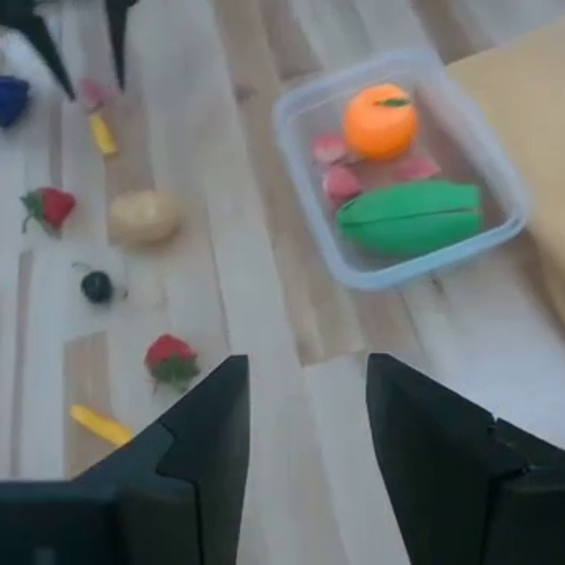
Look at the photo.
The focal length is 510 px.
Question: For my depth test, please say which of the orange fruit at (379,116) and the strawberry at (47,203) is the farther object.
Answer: The strawberry.

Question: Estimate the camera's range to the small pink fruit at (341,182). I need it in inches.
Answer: 14 in.

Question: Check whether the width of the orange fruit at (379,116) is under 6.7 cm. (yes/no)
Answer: Yes.

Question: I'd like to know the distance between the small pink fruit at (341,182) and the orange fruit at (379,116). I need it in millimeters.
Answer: 51 mm.

